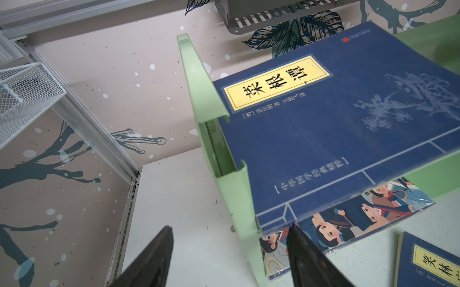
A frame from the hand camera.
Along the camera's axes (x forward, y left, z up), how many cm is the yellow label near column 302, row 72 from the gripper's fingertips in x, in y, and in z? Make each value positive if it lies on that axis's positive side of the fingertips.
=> [5.8, -7.0, 11.0]
